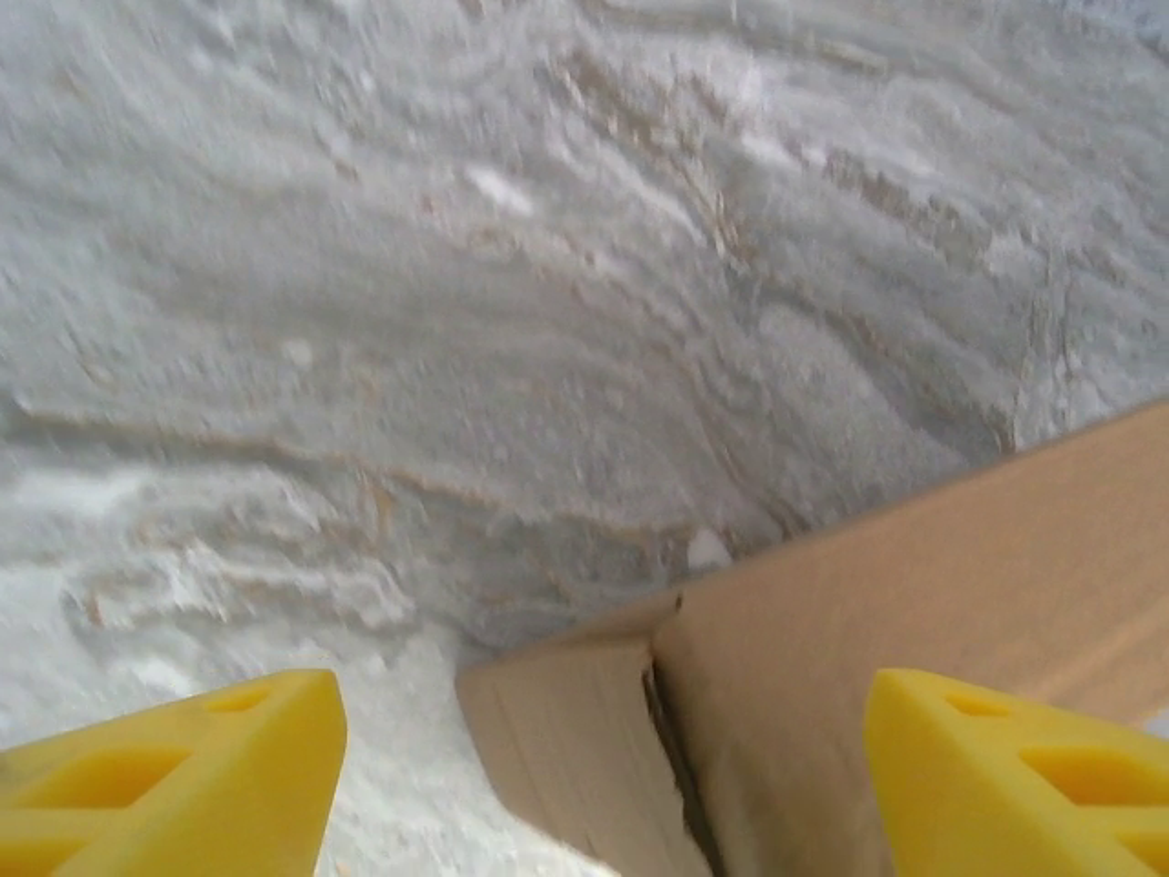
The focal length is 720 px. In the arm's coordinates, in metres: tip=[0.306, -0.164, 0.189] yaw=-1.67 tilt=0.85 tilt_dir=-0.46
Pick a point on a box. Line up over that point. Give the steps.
Box: pixel (676, 735)
Spot straight below the gripper: (413, 697)
Offset right in the picture ≈ 0.020 m
Offset up in the picture ≈ -0.005 m
Picture right, in the arm's axes = (cos(yaw), sin(yaw)) = (cos(-1.67), sin(-1.67)) = (-0.099, -0.995)
Picture up, in the arm's axes = (-sin(yaw), cos(yaw)) = (0.995, -0.099)
Move = offset right × picture right + offset up × picture up = 0.020 × (-0.099, -0.995) + (-0.005) × (0.995, -0.099) = (-0.007, -0.019) m
Goal = tip + move = (0.306, -0.164) + (-0.007, -0.019) = (0.299, -0.183) m
Distance to move = √((-0.007)² + (-0.019)²) = 0.02025 m
Lined up already (within 0.02 m)? 0.02025 ≥ 0.02, so no
